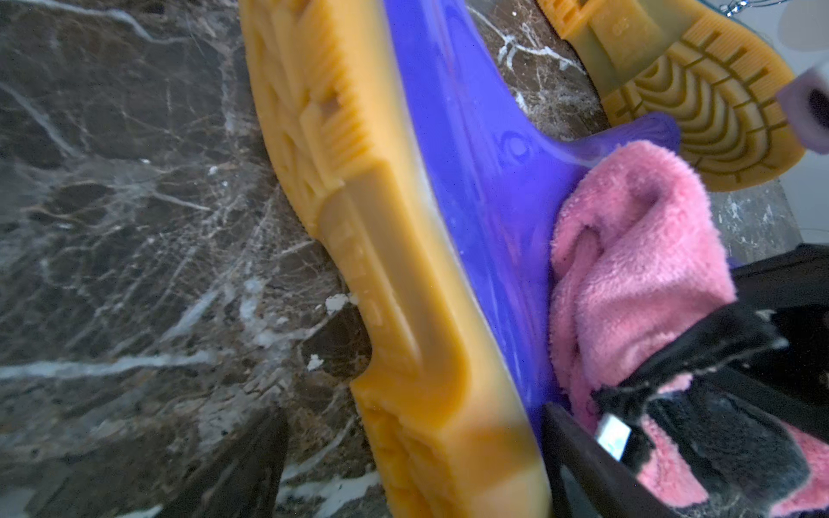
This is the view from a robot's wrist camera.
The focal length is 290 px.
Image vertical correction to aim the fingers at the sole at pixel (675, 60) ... up
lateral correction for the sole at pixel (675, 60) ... right by 187 mm
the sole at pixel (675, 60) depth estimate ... 204 mm
